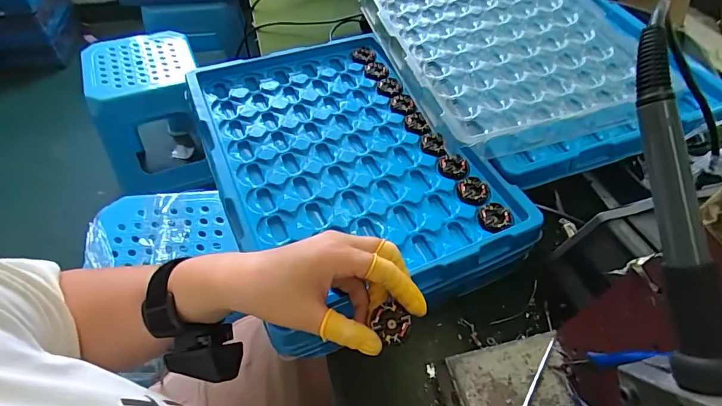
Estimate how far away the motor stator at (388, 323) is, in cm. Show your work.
Endpoints: (376, 307), (402, 342)
Actual span ≈ 3.2 cm
Apparent span = √((402 - 376)² + (342 - 307)²) = 44 px
Focal length ≈ 420 px
Depth = focal length × actual span / apparent span = 420 × 3.2 / 44 = 30.5 cm
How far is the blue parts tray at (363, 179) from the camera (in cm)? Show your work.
Endpoints: (226, 62), (450, 295)
Actual span ≈ 36.6 cm
Apparent span = √((450 - 226)² + (295 - 62)²) = 323 px
Depth = focal length × actual span / apparent span = 420 × 36.6 / 323 = 47.6 cm
